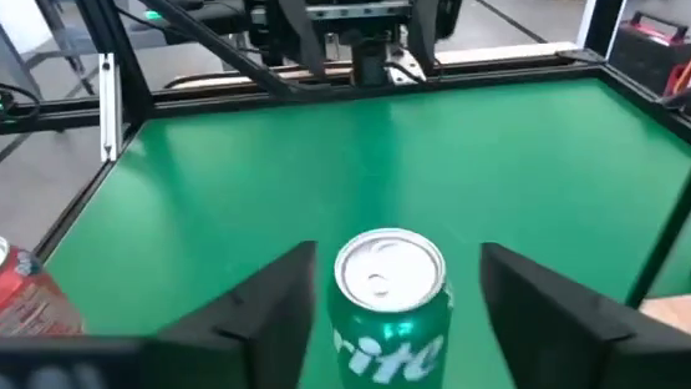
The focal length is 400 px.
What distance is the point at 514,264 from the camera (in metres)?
0.088

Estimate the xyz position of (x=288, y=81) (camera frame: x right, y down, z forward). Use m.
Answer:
(-0.087, -0.173, 0.618)

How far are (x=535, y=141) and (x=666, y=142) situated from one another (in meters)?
0.156

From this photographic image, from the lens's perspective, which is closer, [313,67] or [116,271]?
[313,67]

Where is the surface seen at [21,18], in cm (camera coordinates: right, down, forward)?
(-215.0, -117.3, 273.7)

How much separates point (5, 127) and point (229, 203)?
450 mm

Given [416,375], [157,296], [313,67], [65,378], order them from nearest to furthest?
[65,378]
[416,375]
[313,67]
[157,296]

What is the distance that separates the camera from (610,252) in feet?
1.145

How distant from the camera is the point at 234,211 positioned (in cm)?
44.0

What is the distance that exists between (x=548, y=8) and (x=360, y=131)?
12.743ft

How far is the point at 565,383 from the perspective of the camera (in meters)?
0.068

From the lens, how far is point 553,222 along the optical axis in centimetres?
38.5

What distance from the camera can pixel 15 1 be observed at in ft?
8.851

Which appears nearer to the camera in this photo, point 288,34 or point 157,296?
point 288,34

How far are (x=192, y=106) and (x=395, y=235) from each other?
0.520 metres

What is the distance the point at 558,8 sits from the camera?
3.537 metres

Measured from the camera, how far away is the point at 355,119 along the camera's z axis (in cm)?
57.8

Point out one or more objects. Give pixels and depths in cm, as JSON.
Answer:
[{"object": "green can", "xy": [387, 313], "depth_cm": 17.4}]
